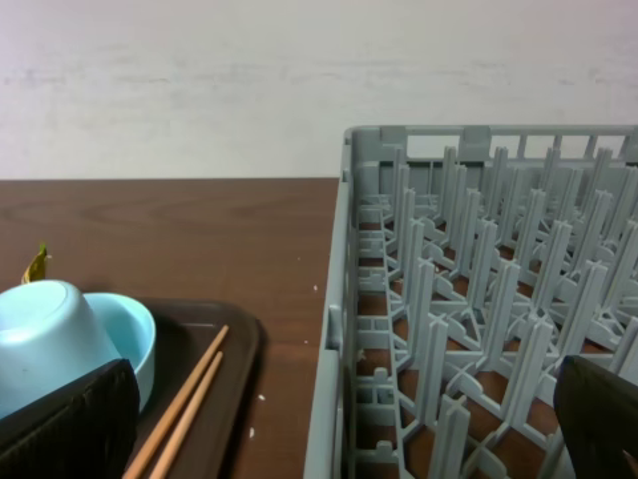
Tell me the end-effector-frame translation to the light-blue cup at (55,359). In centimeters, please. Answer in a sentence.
Move 15.5 cm to the left, 8.7 cm down and 11.3 cm forward.
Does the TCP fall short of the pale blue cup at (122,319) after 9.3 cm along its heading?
yes
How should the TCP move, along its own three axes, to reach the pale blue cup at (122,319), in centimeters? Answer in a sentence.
Shift 15.4 cm to the left, 11.0 cm down and 18.2 cm forward.
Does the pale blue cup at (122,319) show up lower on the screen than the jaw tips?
No.
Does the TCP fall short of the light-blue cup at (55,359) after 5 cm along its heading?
yes
